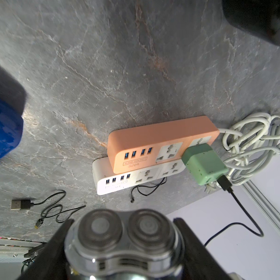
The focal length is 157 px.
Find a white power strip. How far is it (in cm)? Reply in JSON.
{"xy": [111, 184], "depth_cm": 22.7}
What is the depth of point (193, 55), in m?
0.158
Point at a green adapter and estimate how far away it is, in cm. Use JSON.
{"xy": [203, 165], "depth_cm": 20.8}
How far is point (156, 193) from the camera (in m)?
0.429
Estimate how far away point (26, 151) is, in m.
0.174
